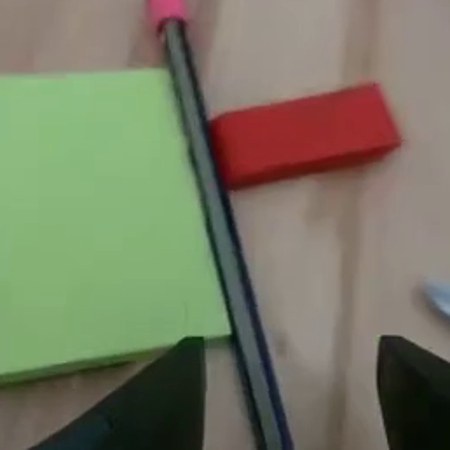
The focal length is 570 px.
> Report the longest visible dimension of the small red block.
0.047 m
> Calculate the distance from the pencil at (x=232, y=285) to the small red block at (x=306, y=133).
0.046 m
